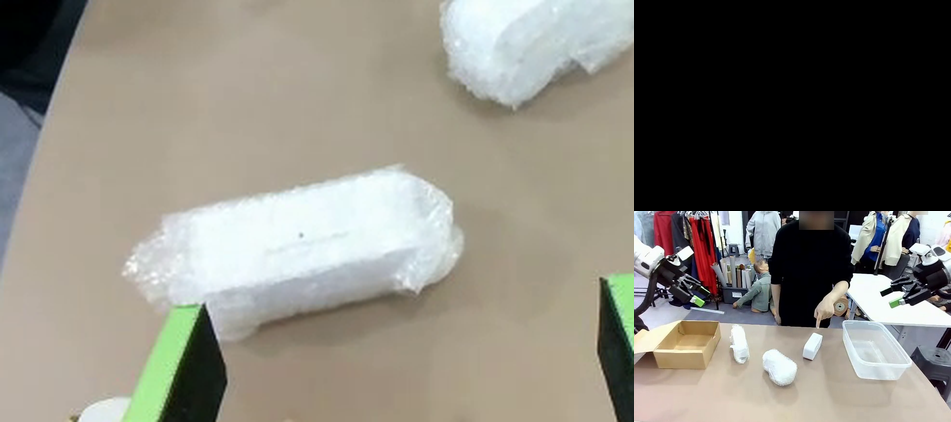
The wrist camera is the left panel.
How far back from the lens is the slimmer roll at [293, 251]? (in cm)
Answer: The camera is 37.1 centimetres from the slimmer roll at [293, 251].
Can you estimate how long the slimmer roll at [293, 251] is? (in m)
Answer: About 0.173 metres.
